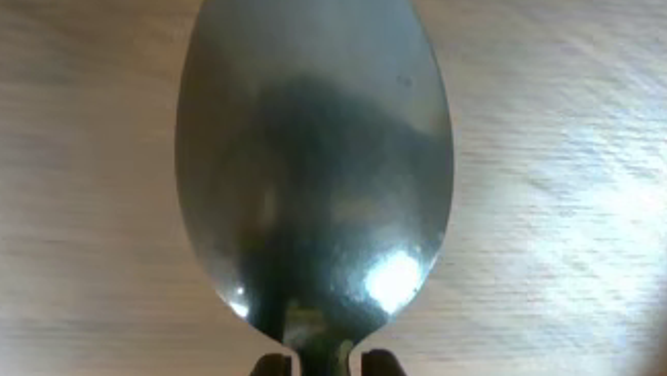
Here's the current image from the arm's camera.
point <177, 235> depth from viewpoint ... 13.2cm
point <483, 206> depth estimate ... 13.8cm
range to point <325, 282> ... 8.9cm
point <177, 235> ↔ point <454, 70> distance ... 6.2cm
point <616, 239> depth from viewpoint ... 15.0cm
